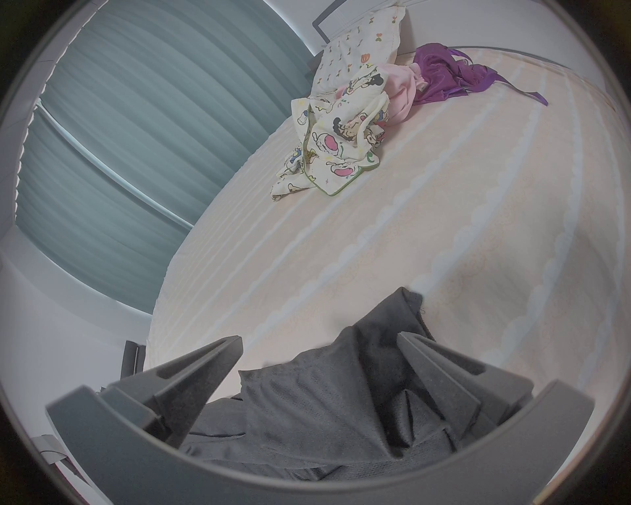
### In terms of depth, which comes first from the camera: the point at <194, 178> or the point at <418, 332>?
point at <418, 332>

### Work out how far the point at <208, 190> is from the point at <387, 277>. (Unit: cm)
158

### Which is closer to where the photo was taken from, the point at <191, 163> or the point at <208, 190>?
point at <191, 163>

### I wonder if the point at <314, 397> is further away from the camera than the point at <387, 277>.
No.

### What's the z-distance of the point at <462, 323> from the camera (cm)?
9

